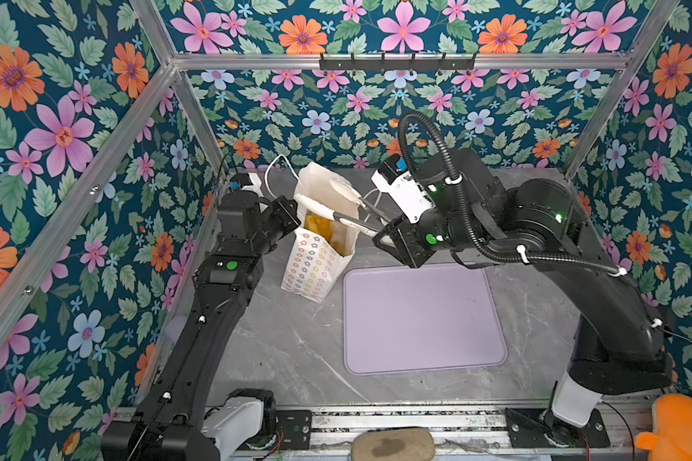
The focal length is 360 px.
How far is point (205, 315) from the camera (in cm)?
48.6
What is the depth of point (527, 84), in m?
1.022
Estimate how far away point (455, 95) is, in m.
1.056
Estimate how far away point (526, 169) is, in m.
1.246
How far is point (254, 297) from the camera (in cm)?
95.9
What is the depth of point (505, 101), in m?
1.068
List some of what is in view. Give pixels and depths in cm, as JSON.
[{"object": "lilac silicone mat", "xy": [419, 317], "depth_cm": 90.8}]
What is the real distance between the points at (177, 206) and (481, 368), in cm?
91.1
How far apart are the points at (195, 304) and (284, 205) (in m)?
0.238
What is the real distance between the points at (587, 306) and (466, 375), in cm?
50.2
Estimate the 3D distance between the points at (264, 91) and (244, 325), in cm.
63.8
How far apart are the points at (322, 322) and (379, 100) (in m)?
0.637
